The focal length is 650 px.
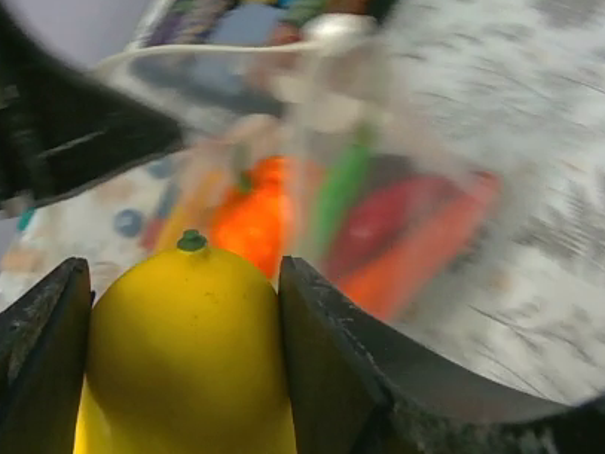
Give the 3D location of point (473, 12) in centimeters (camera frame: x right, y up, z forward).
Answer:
(13.7, 17.6, 54.7)

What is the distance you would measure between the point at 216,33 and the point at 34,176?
0.458 meters

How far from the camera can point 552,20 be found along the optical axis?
19.93 inches

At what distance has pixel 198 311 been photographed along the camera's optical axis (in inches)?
4.89

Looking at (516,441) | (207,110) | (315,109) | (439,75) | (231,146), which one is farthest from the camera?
(207,110)

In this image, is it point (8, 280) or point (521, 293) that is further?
point (8, 280)

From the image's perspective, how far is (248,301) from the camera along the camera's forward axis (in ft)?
0.427

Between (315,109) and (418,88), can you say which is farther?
(418,88)

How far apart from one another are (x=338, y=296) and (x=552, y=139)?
0.396 m

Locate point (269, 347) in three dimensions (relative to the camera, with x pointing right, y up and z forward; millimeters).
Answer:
(-7, -24, 130)

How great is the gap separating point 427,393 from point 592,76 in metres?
0.453

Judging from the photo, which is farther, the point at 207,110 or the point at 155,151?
the point at 207,110

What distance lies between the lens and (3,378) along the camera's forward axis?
0.253 feet

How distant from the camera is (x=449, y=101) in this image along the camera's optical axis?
1.722 feet

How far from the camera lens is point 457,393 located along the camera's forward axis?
75 mm

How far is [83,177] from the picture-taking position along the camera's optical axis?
292 millimetres

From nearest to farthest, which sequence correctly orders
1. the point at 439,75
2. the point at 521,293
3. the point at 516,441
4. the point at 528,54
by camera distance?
the point at 516,441
the point at 521,293
the point at 528,54
the point at 439,75

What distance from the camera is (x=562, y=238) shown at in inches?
17.25

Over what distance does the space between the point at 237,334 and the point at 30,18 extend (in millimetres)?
830

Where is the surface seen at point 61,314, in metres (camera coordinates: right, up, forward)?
(-0.041, -0.015, 0.106)

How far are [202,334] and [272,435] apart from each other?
24mm

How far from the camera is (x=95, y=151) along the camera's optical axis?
11.46 inches

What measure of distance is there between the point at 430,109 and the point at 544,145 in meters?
0.096
